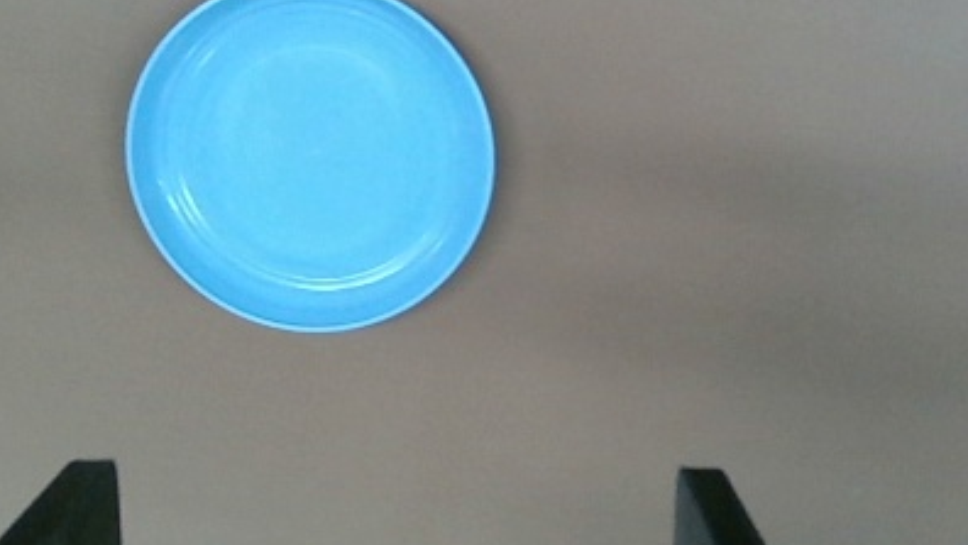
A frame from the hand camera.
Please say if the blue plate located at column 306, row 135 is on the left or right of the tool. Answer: left
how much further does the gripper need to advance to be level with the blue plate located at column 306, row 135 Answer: approximately 366 millimeters
